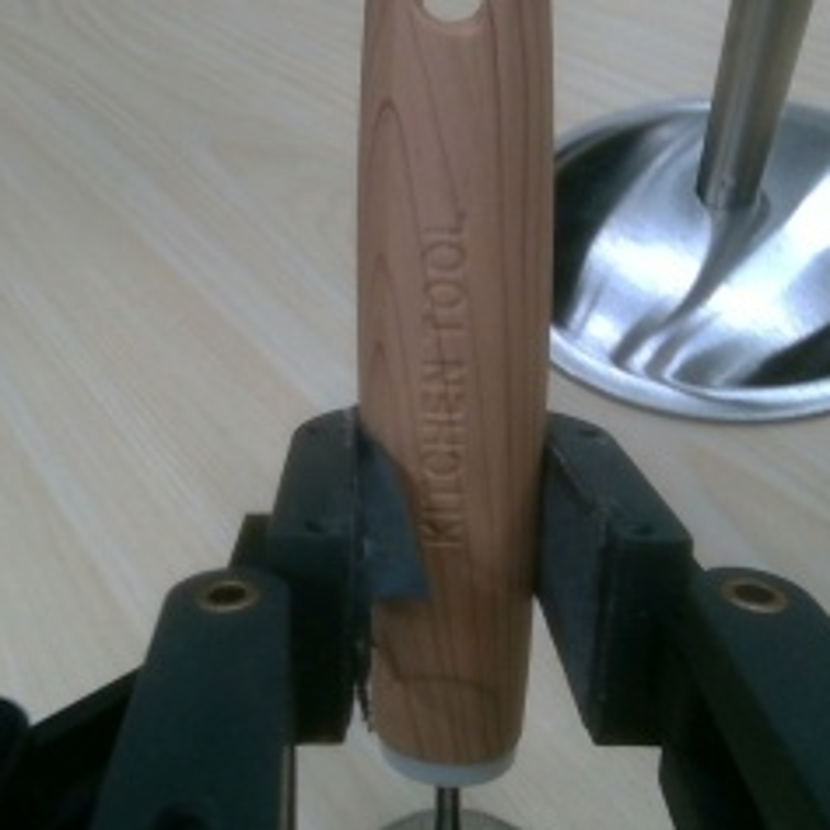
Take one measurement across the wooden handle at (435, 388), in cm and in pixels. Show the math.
True span ≈ 2.1 cm
Endpoints: (362, 388), (544, 388)
Apparent span = 544 - 362 = 182 px
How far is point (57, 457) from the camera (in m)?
0.247
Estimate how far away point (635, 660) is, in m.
0.075
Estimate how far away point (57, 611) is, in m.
0.216
